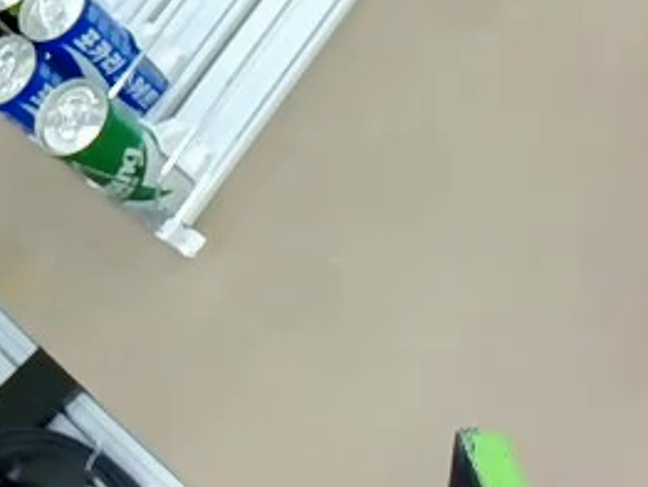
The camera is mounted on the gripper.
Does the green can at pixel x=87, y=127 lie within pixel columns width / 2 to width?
No.
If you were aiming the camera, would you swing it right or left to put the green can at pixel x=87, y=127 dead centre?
Left.
